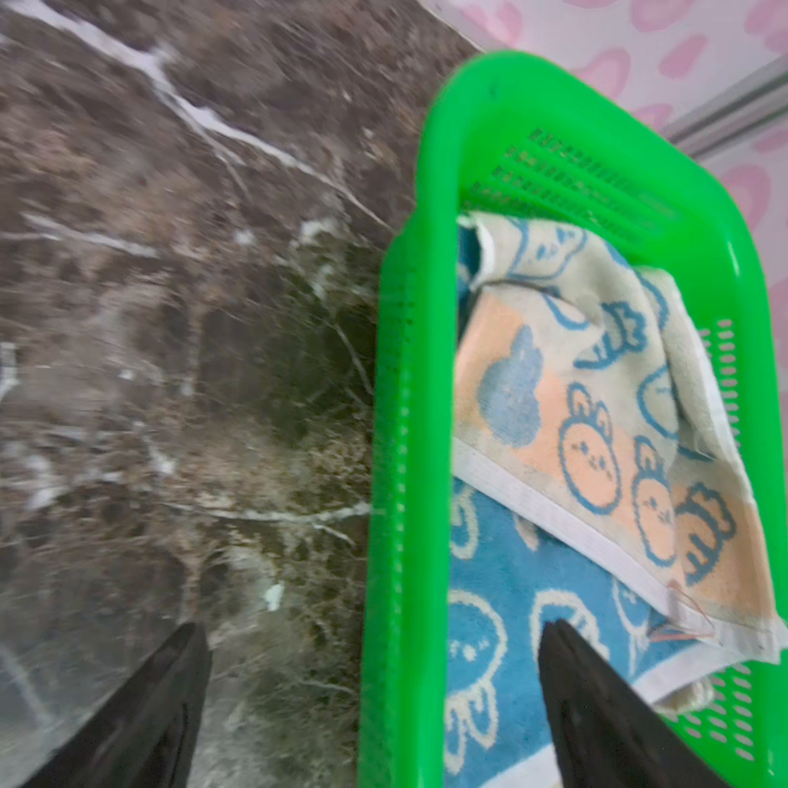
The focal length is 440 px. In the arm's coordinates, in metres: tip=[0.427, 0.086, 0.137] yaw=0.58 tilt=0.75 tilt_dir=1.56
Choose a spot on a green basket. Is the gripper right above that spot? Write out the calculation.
Green basket: at (433, 170)
Where the gripper would land: (242, 547)
Offset right in the picture ≈ 0.039 m
Offset up in the picture ≈ 0.130 m
Picture right, in the arm's axes = (cos(yaw), sin(yaw)) = (cos(0.58), sin(0.58)) = (0.836, 0.548)
Picture up, in the arm's axes = (-sin(yaw), cos(yaw)) = (-0.548, 0.836)
Move = offset right × picture right + offset up × picture up = 0.039 × (0.836, 0.548) + 0.130 × (-0.548, 0.836) = (-0.039, 0.130) m
Goal = tip + move = (0.427, 0.086) + (-0.039, 0.130) = (0.388, 0.216) m
Length of the move = √((-0.039)² + 0.130²) = 0.136 m
Lined up (within 0.02 m)? 0.136 ≥ 0.02, so no
